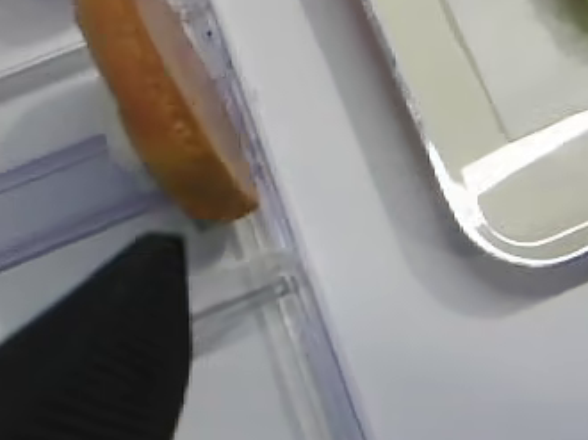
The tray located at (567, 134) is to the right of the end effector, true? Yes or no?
yes
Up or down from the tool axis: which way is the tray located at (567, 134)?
down
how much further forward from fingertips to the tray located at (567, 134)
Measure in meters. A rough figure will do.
0.20 m
